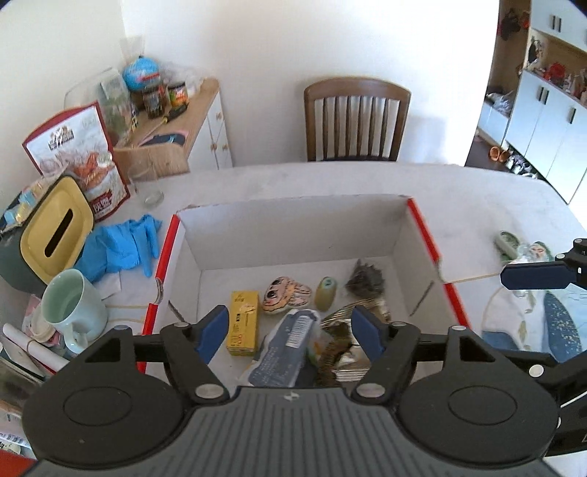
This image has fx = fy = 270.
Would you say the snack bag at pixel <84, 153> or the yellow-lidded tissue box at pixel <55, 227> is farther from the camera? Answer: the snack bag
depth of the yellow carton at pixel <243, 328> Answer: 0.282 metres
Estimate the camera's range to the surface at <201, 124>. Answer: 0.685 metres
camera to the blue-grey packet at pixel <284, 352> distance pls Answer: 0.237 metres
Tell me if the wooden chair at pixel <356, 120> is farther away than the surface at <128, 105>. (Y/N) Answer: Y
